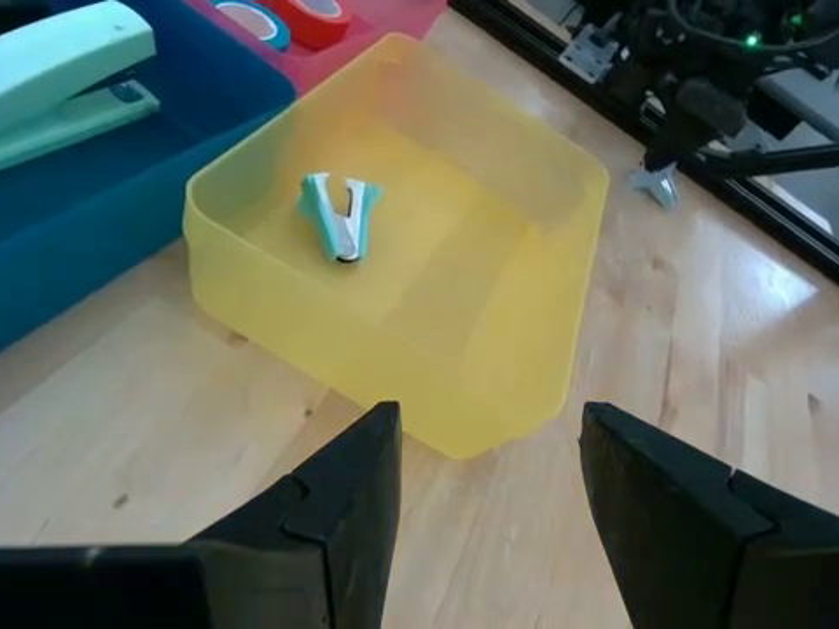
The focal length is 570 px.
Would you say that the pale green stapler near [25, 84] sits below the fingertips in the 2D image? No.
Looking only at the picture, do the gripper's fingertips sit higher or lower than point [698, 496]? Higher.
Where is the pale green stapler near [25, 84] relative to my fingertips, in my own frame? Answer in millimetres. 198 millimetres left, then 70 millimetres up, then 181 millimetres forward.
